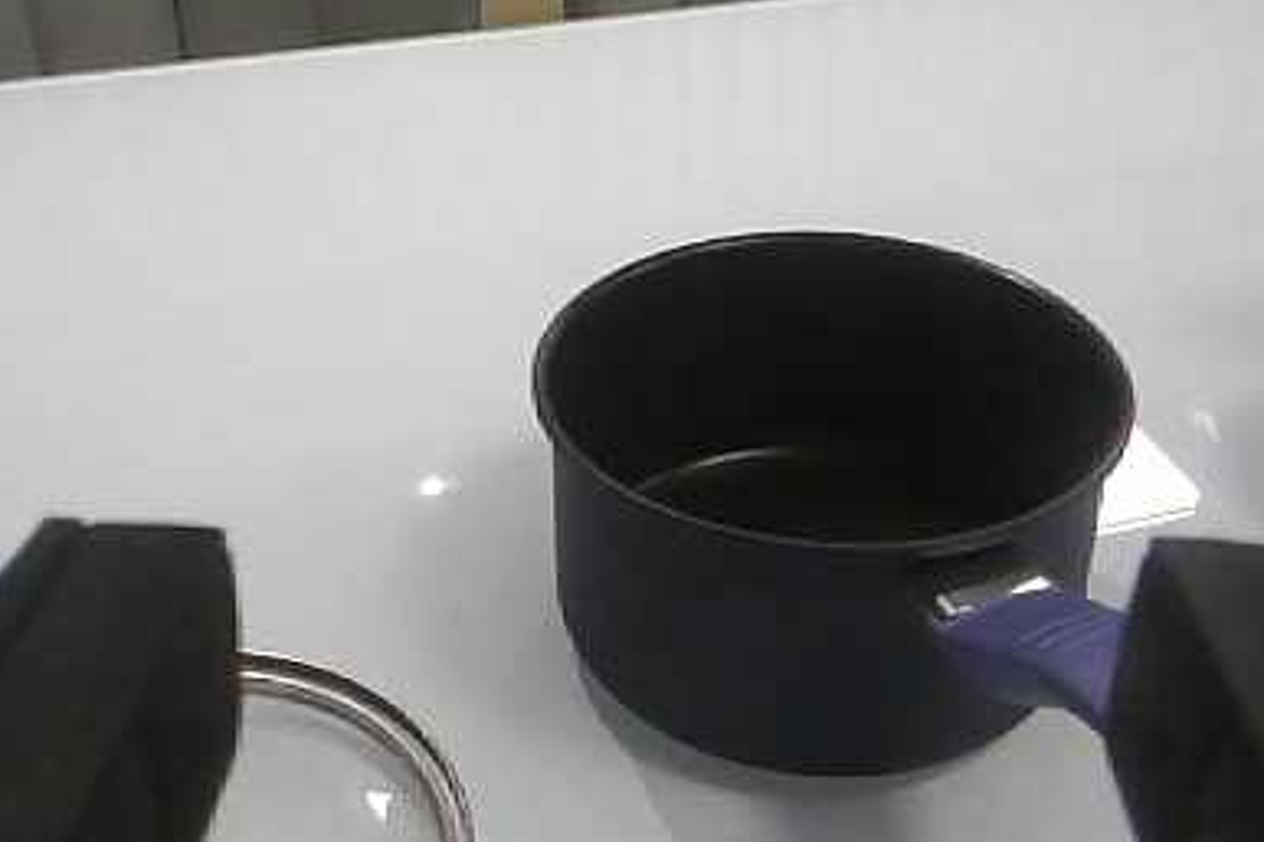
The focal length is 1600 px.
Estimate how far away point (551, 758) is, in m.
0.45
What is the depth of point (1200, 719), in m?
0.10
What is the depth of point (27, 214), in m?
0.74
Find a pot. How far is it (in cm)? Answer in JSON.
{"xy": [836, 443], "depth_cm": 55.0}
